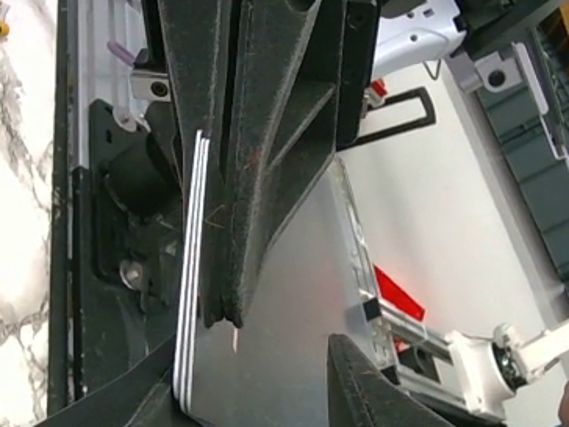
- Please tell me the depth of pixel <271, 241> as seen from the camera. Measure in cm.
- About 17.0 cm
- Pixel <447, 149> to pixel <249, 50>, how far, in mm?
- About 2740 mm
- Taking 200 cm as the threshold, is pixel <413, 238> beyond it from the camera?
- Yes
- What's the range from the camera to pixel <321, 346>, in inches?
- About 29.6 in
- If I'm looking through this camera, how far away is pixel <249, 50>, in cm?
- About 14.9 cm
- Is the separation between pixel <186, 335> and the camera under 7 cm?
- No
